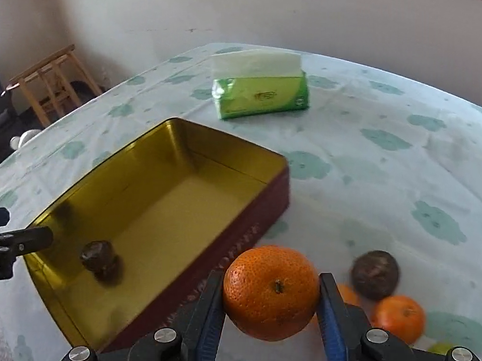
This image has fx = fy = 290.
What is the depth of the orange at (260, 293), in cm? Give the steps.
Actual size ~ 3.5 cm
Opposite edges: (223, 293), (319, 293)
Size in pixels = 319 - 223 = 96 px
Depth = focal length * actual size / size in pixels = 290 * 3.5 / 96 = 10.6 cm
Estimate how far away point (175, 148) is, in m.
0.359
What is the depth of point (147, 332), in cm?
17.7
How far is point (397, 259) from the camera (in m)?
0.240
